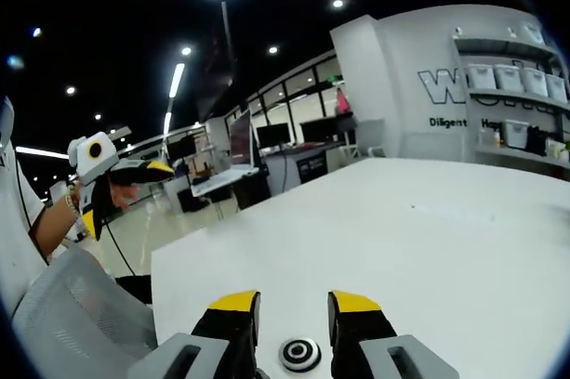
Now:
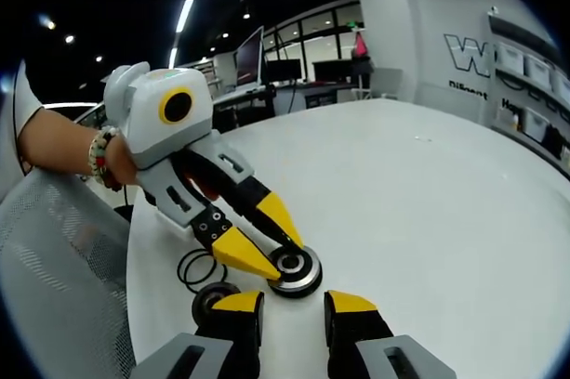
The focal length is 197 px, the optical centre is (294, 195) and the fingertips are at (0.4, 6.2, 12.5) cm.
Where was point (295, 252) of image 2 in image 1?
[300, 342]
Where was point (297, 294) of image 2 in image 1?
[303, 370]
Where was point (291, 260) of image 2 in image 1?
[298, 349]
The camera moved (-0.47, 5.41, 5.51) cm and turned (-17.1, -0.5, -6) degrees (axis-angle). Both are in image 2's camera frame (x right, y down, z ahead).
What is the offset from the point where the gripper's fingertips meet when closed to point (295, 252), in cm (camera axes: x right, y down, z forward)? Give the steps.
Same point in image 1: (300, 342)
Lens distortion: too large to triangulate
Estimated depth ≈ 14.4 cm
Right of the camera = (x − centre x) × depth ÷ focal length = (295 − 294) × 14.4 ÷ 197 = 0.1 cm
Down from the camera = (y − centre y) × depth ÷ focal length = (252 − 195) × 14.4 ÷ 197 = 4.2 cm
From the fingertips = (right, down, depth) − fingertips = (0.1, 4.2, 14.4) − (0.4, 6.2, 12.5) = (-0.3, -2.0, 1.9) cm
Between the fingers? no
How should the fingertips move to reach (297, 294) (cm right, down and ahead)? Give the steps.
Same point in image 1: (303, 370)
Lens distortion: too large to triangulate
Estimated depth ≈ 12.8 cm
Right of the camera ≈ 0.2 cm
Down from the camera ≈ 7.0 cm
From the fingertips = (right, down, depth) − fingertips = (0.2, 7.0, 12.8) − (0.4, 6.2, 12.5) = (-0.2, 0.8, 0.3) cm
Between the fingers? yes
